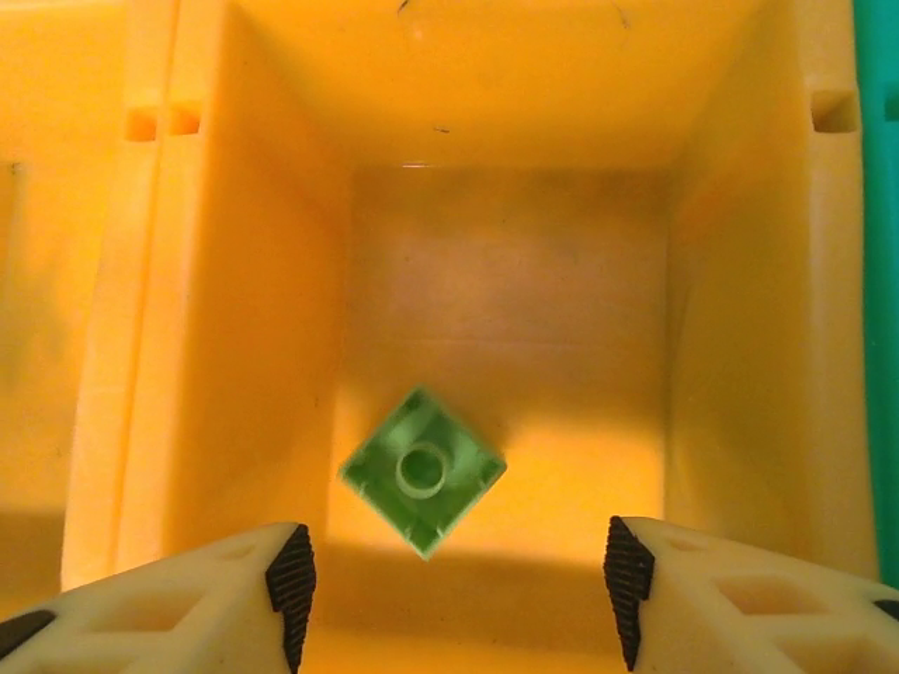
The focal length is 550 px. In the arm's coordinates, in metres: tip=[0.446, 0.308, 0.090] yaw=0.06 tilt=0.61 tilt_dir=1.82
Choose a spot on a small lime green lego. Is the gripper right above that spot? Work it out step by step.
Small lime green lego: pixel (423, 471)
Going straight down, the gripper lands at: (481, 506)
Error right in the image: about -0.014 m
Error up in the image: about 0.009 m
Image right, in the arm's axes = (cos(yaw), sin(yaw)) = (cos(0.06), sin(0.06)) = (0.998, 0.060)
Image up, in the arm's axes = (-sin(yaw), cos(yaw)) = (-0.060, 0.998)
Move = error right * image right + error up * image up = -0.014 * (0.998, 0.060) + 0.009 * (-0.060, 0.998) = (-0.015, 0.008) m
New position = tip + move = (0.446, 0.308) + (-0.015, 0.008) = (0.431, 0.316) m
Length of the move = sqrt((-0.015)^2 + 0.008^2) = 0.017 m
Lined up (within 0.02 m)? 0.017 < 0.02, so yes
